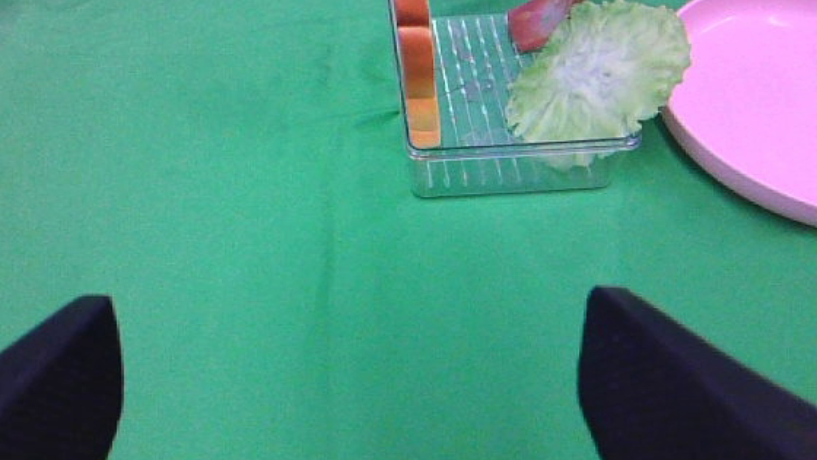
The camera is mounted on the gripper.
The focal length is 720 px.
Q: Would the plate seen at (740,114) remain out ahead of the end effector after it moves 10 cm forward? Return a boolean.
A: true
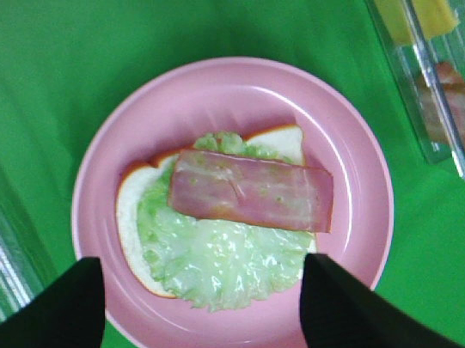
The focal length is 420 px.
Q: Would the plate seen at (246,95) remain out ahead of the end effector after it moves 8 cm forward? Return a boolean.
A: true
